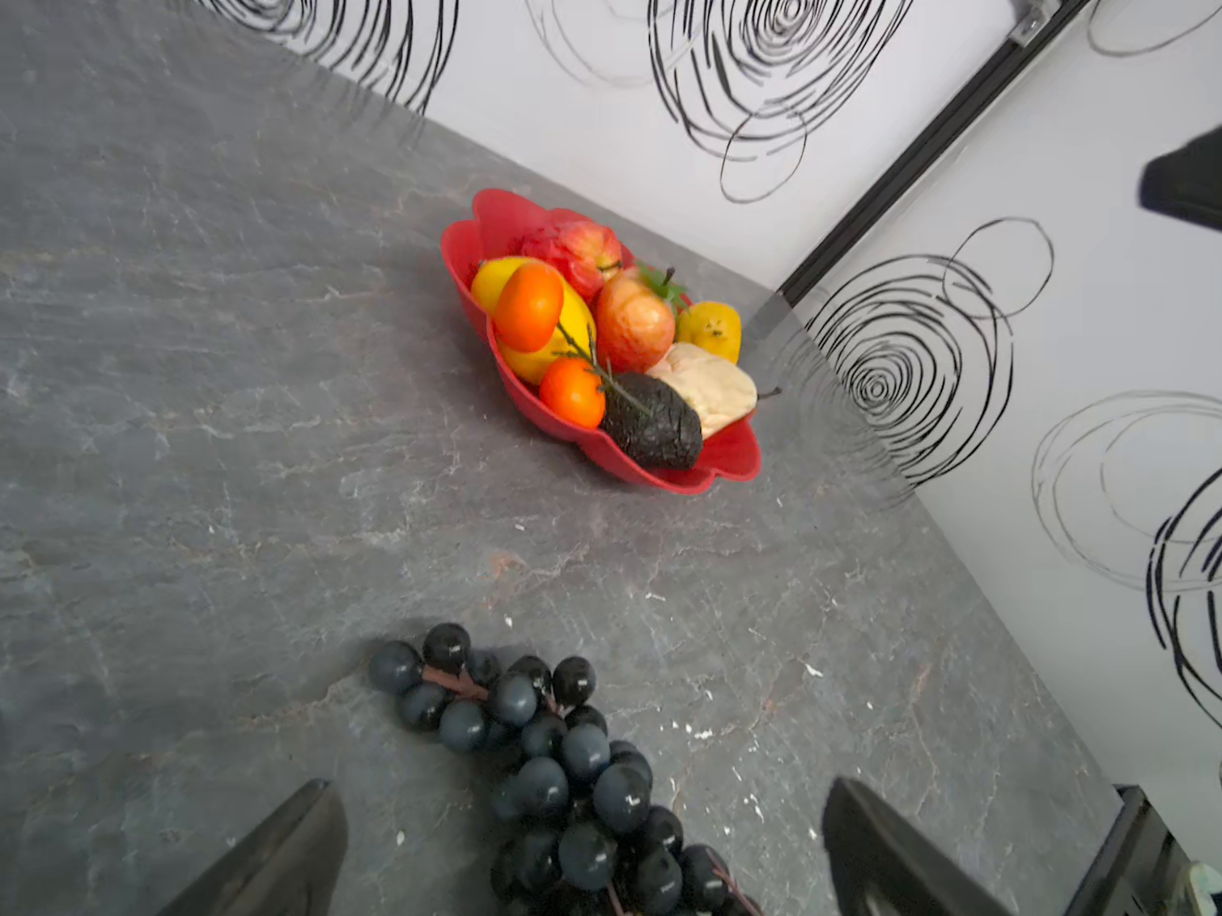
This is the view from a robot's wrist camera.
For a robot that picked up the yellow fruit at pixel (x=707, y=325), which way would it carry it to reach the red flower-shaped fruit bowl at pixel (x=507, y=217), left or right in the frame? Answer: Left
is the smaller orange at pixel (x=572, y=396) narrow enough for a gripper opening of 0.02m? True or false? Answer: False
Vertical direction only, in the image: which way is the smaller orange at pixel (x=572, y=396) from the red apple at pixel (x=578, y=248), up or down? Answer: Down
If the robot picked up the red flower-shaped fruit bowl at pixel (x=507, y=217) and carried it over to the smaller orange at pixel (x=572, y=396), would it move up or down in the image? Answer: Down
